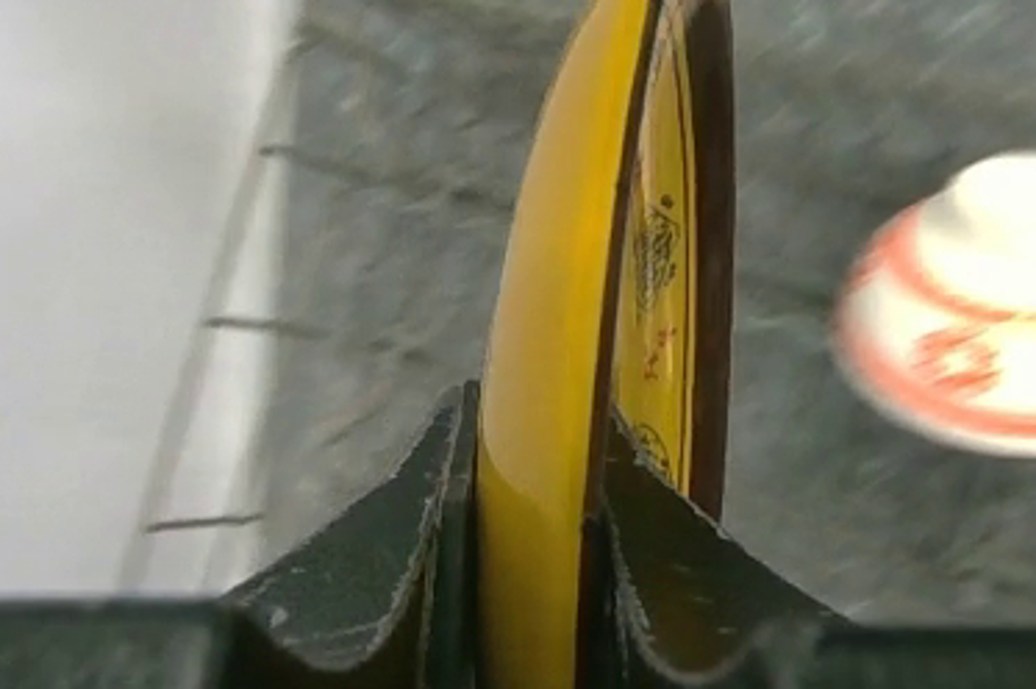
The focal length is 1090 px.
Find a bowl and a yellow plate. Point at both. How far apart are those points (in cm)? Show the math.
Bowl: pixel (1012, 315), depth ≈ 33.1 cm
Yellow plate: pixel (581, 315), depth ≈ 10.7 cm
Difference across the image ≈ 14.0 cm
Depth difference = 33.1 - 10.7 = 22.4 cm
Distance = √(difference across the image² + depth difference²) = √(14.0² + 22.4²) = 26.4 cm
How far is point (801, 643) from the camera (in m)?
0.036
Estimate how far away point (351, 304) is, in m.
0.581
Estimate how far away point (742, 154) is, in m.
0.487
